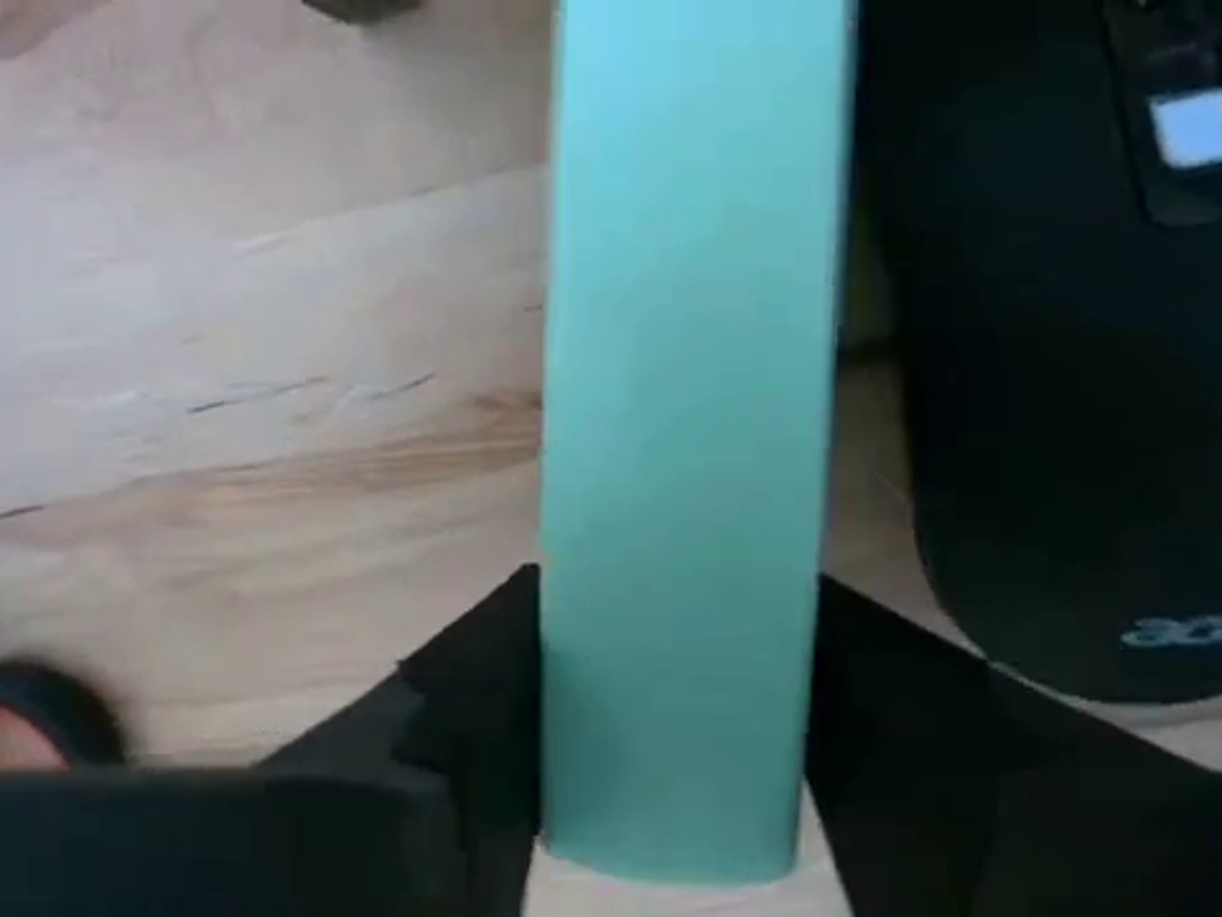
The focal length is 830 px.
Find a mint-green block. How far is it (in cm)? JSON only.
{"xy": [701, 80], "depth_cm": 8.0}
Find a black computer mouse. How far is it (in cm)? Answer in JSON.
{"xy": [1131, 154], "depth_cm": 8.7}
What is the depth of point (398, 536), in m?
0.144
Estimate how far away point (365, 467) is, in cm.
14.1
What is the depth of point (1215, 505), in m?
0.099
